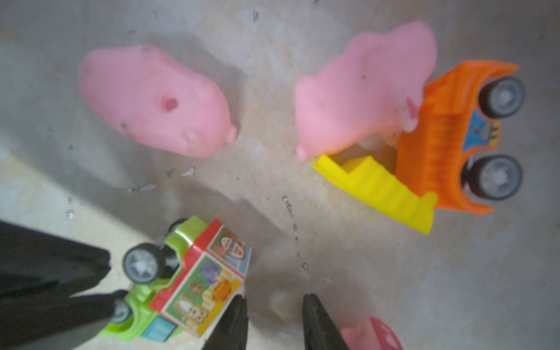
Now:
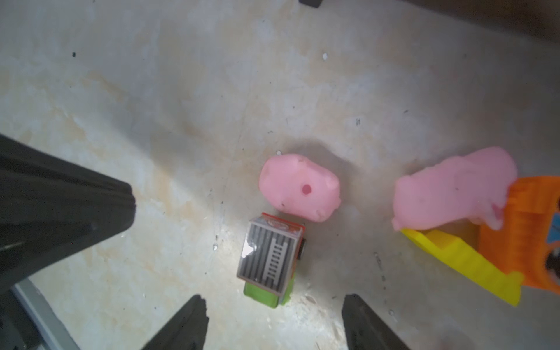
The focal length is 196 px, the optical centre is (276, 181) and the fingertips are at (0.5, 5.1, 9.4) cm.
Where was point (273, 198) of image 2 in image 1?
[109, 117]
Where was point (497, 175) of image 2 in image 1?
[415, 56]
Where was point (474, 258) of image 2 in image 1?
[386, 180]
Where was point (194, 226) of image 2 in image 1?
[32, 188]
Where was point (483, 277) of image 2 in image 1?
[395, 204]
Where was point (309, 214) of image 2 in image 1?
[175, 142]
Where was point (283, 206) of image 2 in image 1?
[125, 128]
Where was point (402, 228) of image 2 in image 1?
[308, 157]
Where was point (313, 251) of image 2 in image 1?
[210, 203]
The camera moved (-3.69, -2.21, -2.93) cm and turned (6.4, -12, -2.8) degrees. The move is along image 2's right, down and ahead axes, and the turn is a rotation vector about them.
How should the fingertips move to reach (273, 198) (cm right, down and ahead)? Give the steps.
Match in image 1: (109, 117)
Lens distortion: small
Without the rotation = (109, 117) rotated by (-6.4, 12, 2.8) degrees = (175, 141)
Parallax in x = 175 - 273 = -98 px
Pixels from centre = 175 - 276 = -101 px
Depth = (focal length · move right - pixels from centre · move ahead) / parallax = (196 · (-3.69) - (-101) · (-2.93)) / (-98) = (-723.24 - 295.93) / (-98) = -1019.17 / (-98) = 10.4 cm
Right of the camera = (x - centre x) · depth / focal length = (273 - 276) · 10.4 / 196 = -0.2 cm
Down from the camera = (y - centre y) · depth / focal length = (198 - 181) · 10.4 / 196 = 0.9 cm
Offset = (right, down, depth) - fingertips = (-0.2, 0.9, 10.4) - (0.5, 5.1, 9.4) = (-0.7, -4.2, 1.0) cm
Would closing now pinch that exact spot? no
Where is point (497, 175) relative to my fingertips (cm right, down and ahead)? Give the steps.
Match in image 1: (415, 56)
Lens distortion: small
Without the rotation = (415, 56) rotated by (-6.4, 12, 2.8) degrees = (482, 73)
Parallax in y = 73 - 175 = -102 px
Pixels from centre = 73 - 181 = -108 px
Depth = (focal length · move down - pixels from centre · move ahead) / parallax = (196 · (-2.21) - (-108) · (-2.93)) / (-102) = (-433.16 - 316.44) / (-102) = -749.6 / (-102) = 7.3 cm
Right of the camera = (x - centre x) · depth / focal length = (497 - 276) · 7.3 / 196 = 8.2 cm
Down from the camera = (y - centre y) · depth / focal length = (175 - 181) · 7.3 / 196 = -0.2 cm
Offset = (right, down, depth) - fingertips = (8.2, -0.2, 7.3) - (0.5, 5.1, 9.4) = (7.7, -5.3, -2.1) cm
Would closing now pinch that exact spot? no
